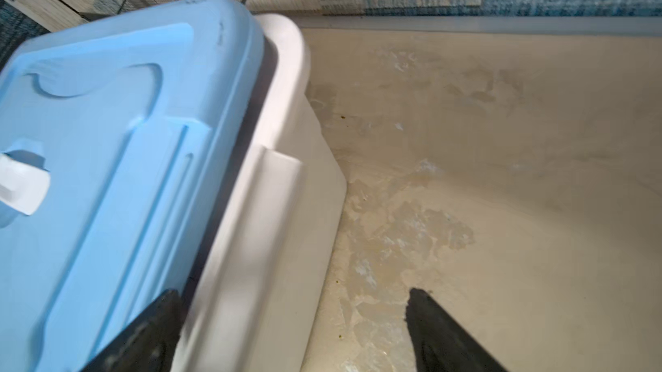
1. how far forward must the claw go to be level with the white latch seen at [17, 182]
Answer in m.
0.081
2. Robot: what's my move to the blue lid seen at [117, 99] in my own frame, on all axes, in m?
left by 0.093 / up by 0.045 / forward by 0.084
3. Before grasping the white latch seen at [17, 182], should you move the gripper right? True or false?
False.
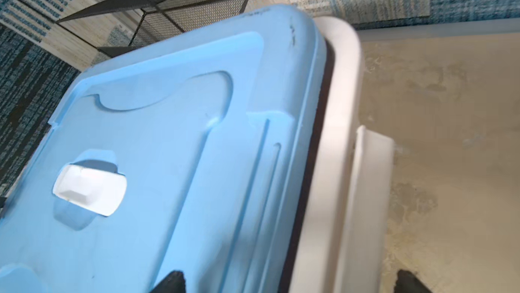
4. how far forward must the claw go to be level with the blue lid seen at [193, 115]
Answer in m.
0.078
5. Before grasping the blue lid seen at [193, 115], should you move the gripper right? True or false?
False.
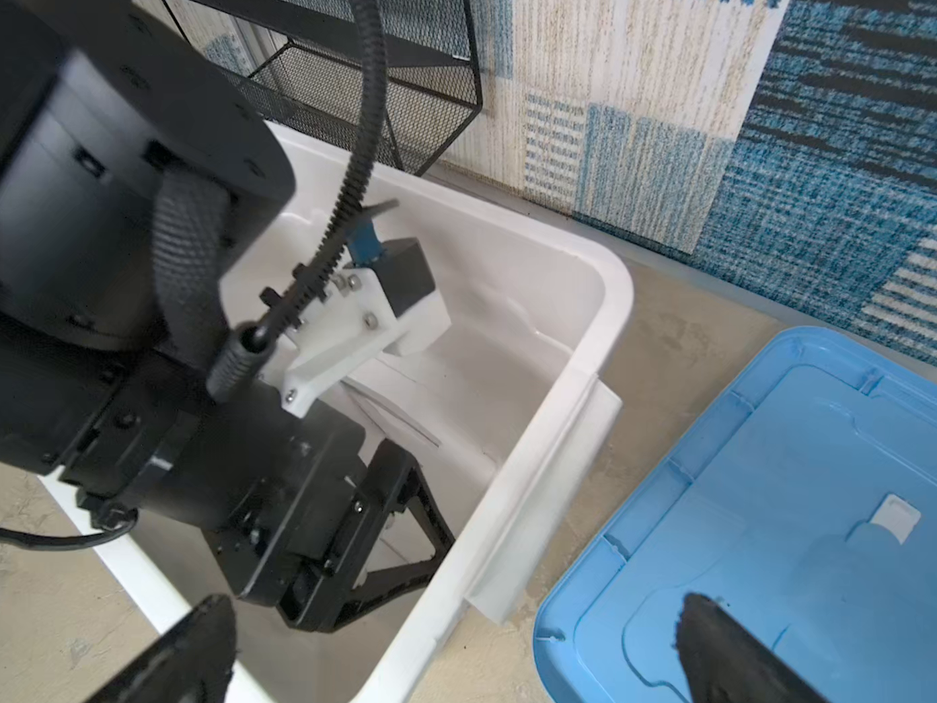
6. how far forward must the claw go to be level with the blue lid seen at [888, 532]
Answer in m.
0.153
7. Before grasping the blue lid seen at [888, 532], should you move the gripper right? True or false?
True.
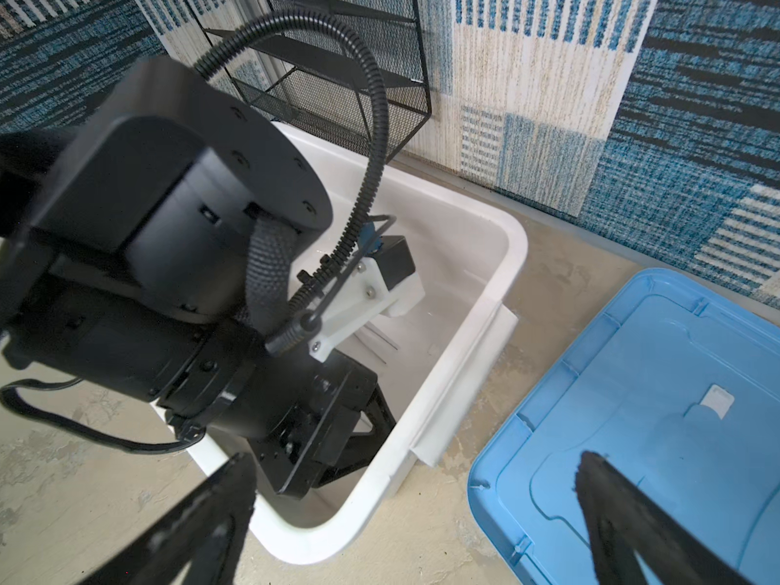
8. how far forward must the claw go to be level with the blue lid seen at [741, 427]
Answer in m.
0.148
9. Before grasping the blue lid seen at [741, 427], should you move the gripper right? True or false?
True.
